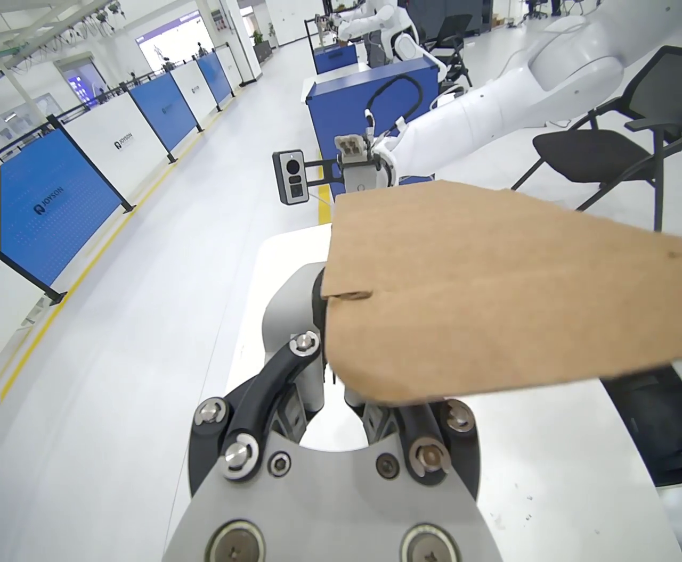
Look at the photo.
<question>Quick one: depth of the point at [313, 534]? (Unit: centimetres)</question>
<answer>Somewhere near 4.8 cm.</answer>
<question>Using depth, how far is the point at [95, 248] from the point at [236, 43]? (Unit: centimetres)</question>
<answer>Straight line: 618.6 cm.</answer>
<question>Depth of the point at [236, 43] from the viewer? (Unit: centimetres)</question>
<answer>Roughly 564.5 cm from the viewpoint.</answer>
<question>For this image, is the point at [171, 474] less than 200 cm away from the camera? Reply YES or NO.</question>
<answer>YES</answer>
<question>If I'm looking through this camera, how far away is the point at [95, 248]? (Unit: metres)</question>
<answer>Around 2.538 m.</answer>
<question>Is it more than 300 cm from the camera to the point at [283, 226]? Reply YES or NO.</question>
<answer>NO</answer>
